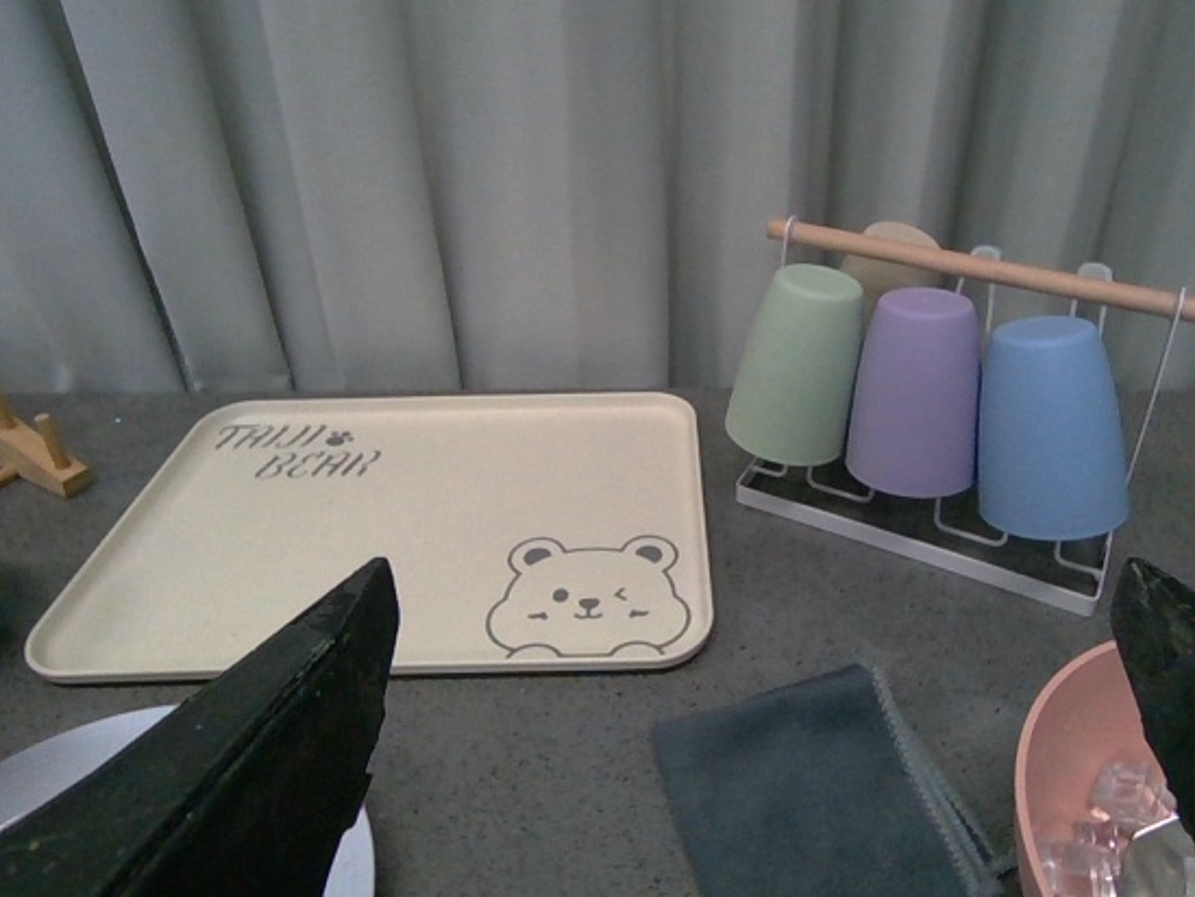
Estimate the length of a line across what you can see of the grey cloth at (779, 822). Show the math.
Real size ≈ 12.2 cm
Opposite edges: (686, 851), (940, 775)
Apparent size = √((940 − 686)² + (851 − 775)²) = 265 px
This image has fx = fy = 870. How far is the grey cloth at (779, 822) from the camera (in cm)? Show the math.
Distance from the camera = focal length × real size / apparent size = 870 × 12.2 / 265 = 40.1 cm
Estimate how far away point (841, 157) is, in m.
0.675
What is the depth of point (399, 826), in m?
0.387
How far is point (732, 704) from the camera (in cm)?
43.3
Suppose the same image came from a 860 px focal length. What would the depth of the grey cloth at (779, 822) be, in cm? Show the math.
Distance from the camera = focal length × real size / apparent size = 860 × 12.2 / 265 = 39.6 cm
